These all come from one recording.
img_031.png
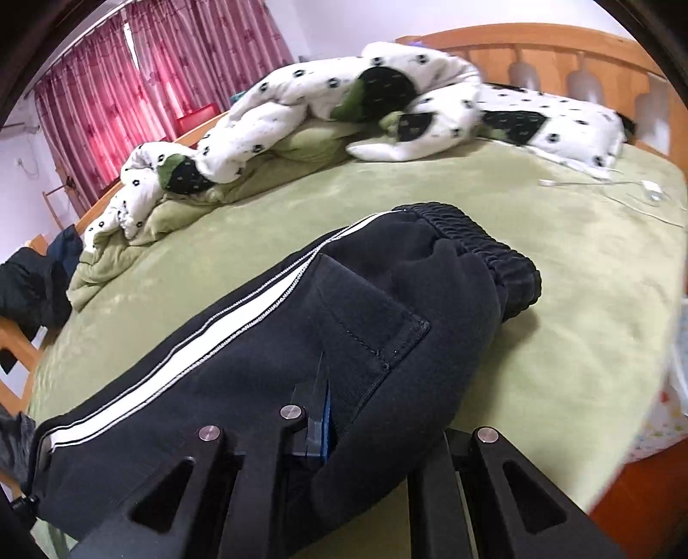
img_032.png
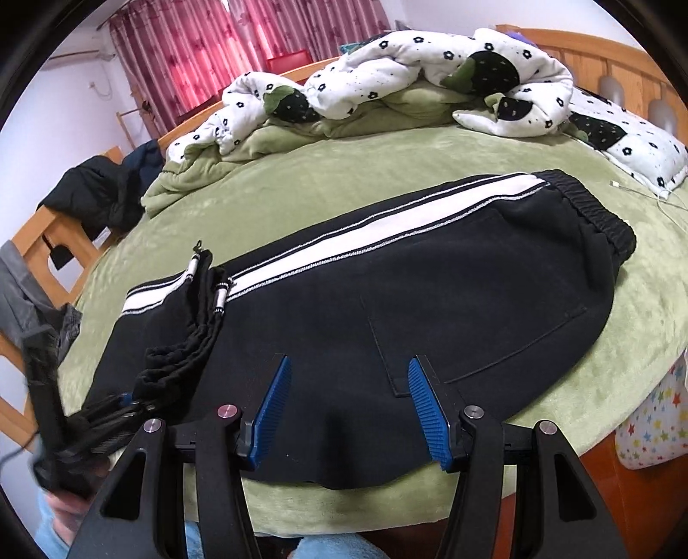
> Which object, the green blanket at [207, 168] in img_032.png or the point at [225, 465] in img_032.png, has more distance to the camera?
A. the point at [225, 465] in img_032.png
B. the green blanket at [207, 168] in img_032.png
B
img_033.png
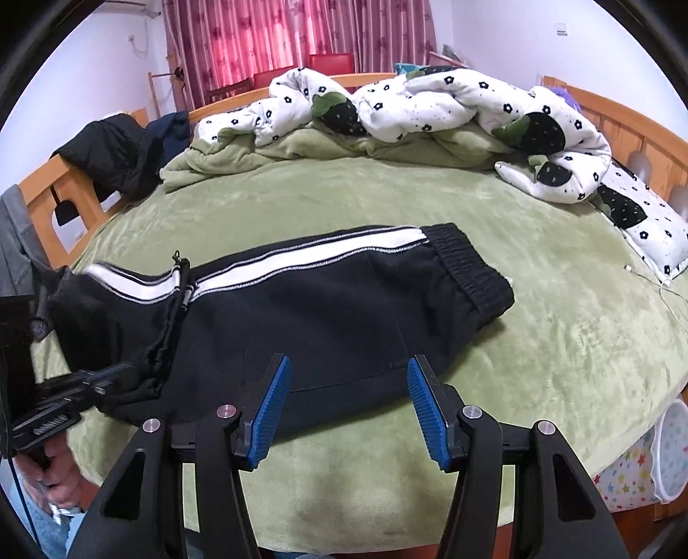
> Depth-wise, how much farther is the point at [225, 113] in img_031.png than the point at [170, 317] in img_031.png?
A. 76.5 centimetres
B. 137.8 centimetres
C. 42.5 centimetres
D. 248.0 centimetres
C
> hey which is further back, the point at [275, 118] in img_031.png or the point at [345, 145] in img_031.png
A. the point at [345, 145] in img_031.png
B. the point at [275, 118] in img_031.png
A
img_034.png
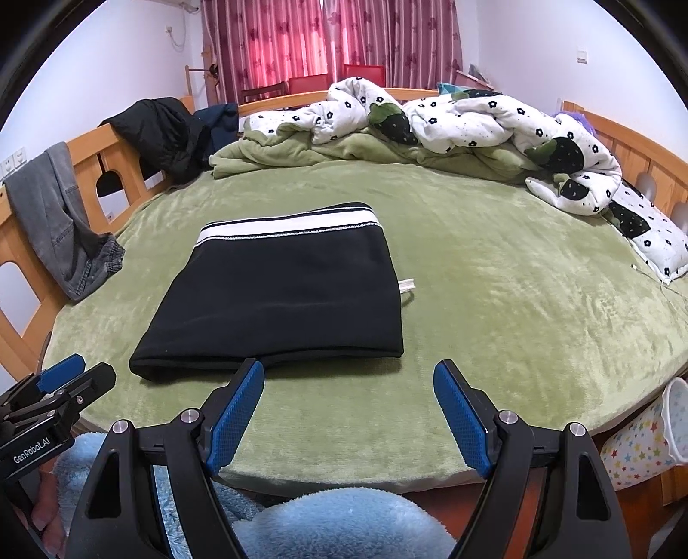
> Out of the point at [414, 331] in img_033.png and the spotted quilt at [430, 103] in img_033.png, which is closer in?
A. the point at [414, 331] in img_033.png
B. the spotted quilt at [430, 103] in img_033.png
A
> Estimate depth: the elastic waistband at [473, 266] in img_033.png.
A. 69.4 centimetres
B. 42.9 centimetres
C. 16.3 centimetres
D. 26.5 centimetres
D
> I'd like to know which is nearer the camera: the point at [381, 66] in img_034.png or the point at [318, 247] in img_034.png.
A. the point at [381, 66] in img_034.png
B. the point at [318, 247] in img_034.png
B
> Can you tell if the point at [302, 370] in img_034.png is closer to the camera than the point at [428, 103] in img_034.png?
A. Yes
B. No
A
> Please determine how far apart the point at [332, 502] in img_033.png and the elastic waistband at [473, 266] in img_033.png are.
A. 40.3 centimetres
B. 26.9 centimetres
B
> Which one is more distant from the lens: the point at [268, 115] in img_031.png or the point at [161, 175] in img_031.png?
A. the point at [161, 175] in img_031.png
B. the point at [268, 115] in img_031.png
A
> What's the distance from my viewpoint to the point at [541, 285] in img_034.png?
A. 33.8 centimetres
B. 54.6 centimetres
A
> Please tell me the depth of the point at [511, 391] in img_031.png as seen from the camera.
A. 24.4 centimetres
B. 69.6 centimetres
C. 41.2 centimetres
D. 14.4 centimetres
D
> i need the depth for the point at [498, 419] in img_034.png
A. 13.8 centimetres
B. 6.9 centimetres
B
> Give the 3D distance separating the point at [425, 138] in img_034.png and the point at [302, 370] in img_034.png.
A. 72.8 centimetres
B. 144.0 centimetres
A
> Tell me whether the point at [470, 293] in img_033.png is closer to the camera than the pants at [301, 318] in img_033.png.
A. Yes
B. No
A
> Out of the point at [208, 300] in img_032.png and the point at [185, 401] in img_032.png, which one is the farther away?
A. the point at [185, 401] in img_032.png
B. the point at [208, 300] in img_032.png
B
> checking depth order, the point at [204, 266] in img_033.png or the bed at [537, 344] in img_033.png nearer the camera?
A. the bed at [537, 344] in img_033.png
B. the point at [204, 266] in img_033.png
A
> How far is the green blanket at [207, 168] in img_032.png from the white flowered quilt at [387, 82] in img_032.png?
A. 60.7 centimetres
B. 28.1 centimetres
A
